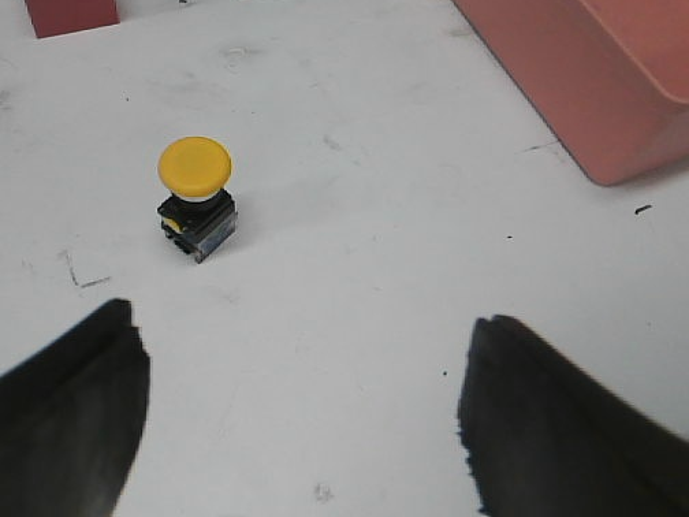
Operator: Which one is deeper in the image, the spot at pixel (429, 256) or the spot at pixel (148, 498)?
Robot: the spot at pixel (429, 256)
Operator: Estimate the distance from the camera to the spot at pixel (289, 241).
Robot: 41.8 cm
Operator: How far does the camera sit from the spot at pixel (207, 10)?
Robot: 50.2 cm
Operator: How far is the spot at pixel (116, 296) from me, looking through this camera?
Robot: 39.5 cm
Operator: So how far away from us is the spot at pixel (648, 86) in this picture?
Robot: 39.4 cm
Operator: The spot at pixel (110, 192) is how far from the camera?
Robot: 41.6 cm
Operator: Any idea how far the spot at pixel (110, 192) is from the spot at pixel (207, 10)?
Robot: 17.8 cm
